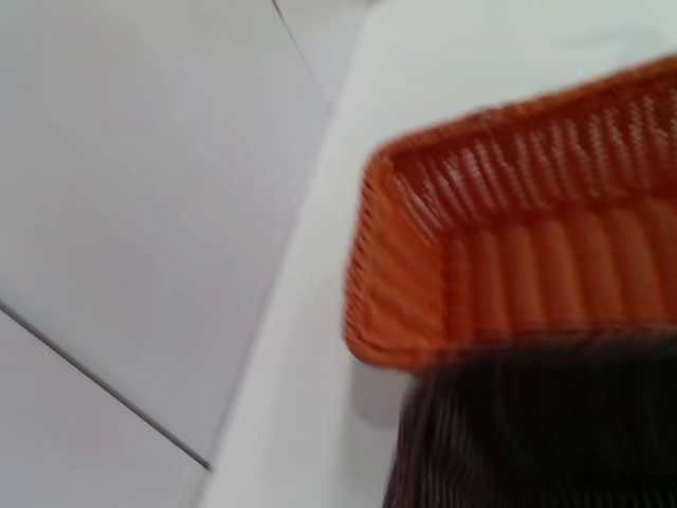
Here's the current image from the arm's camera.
[INFO] distance from camera to the point at [156, 102]: 50.9 cm.
[INFO] greater camera distance (the point at [21, 437], the point at [328, 432]): The point at [328, 432].
[INFO] the point at [277, 289] distance from lens: 65.5 cm.
[INFO] viewer distance to the point at [263, 306]: 63.4 cm.
